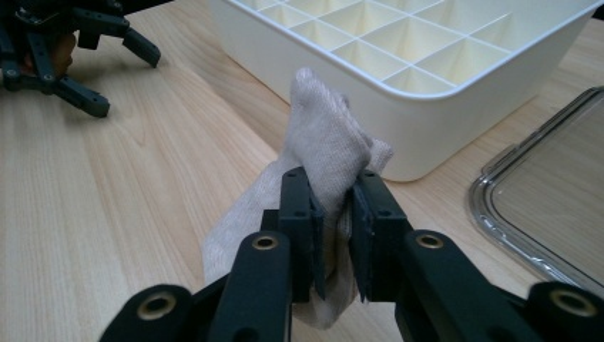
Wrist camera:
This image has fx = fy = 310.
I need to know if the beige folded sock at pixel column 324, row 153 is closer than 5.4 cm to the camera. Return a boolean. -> false
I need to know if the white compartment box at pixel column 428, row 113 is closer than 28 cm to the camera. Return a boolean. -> true
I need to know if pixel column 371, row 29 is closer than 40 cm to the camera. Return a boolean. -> true
